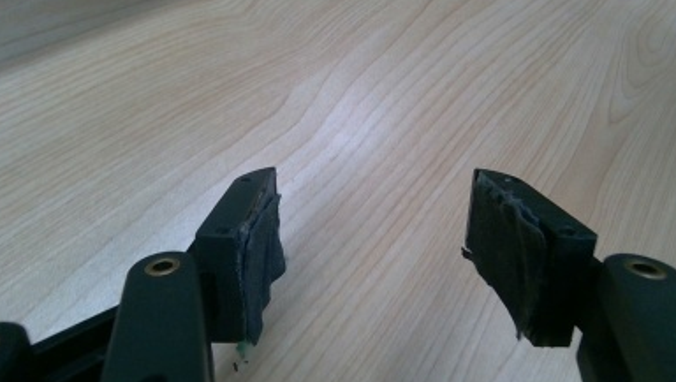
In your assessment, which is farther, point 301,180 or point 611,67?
point 611,67

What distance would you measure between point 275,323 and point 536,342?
80mm

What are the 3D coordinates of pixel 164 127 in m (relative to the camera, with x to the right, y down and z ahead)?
(-0.067, -0.024, 0.146)

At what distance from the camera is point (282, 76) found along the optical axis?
0.172 meters

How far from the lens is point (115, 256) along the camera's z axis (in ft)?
0.402

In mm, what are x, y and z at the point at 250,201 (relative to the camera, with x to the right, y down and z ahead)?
(-19, 2, 83)

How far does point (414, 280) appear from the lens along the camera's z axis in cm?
14.6

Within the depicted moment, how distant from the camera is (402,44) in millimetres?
202

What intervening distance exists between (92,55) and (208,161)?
0.065 m

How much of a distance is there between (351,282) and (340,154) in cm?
5.4

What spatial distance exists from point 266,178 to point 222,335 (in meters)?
0.038

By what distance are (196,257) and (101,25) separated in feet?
0.460

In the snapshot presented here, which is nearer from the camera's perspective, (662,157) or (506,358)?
(506,358)

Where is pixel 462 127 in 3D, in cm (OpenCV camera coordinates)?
(6.1, -3.1, 18.8)

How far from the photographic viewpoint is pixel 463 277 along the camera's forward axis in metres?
0.153

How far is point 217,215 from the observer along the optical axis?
7.8cm

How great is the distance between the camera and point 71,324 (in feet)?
0.366

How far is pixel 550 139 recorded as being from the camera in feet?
0.658

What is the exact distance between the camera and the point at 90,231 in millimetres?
124

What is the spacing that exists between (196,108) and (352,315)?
101 mm

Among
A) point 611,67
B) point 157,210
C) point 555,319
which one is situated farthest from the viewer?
point 611,67

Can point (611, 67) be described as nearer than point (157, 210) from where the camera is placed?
No

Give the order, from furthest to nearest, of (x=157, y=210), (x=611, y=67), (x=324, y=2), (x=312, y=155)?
(x=611, y=67) > (x=324, y=2) > (x=312, y=155) > (x=157, y=210)
